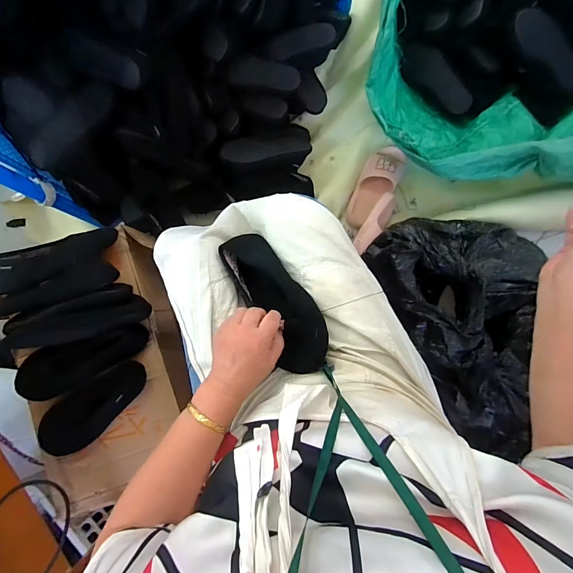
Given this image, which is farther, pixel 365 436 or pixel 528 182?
pixel 528 182

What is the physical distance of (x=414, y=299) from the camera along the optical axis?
26.76 inches

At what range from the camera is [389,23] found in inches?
31.17

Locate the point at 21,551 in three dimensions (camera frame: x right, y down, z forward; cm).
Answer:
(-36.7, 36.6, 45.1)

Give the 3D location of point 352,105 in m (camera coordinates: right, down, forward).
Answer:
(0.189, -0.528, 0.974)

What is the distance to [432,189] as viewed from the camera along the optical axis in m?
0.951

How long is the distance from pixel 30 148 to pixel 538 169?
1.174 meters

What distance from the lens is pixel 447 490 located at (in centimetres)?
24.5

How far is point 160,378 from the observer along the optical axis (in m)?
0.693

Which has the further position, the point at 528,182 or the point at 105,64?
the point at 528,182

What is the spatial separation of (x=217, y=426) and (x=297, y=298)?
208mm

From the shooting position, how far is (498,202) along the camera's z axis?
3.551 ft

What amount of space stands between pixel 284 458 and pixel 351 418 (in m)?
0.087

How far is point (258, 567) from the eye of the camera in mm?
214

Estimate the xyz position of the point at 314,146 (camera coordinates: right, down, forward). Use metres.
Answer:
(0.081, -0.423, 1.003)

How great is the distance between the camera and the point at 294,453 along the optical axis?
0.304 metres

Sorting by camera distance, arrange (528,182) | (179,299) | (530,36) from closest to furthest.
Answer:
(179,299) → (530,36) → (528,182)

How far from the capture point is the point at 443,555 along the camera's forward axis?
0.209 m

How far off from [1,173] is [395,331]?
82.0cm

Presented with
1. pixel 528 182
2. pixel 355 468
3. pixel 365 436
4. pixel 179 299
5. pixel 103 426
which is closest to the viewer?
pixel 355 468

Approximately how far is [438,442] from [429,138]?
828mm

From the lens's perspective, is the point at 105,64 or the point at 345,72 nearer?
the point at 105,64

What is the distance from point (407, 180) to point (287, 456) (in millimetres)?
871
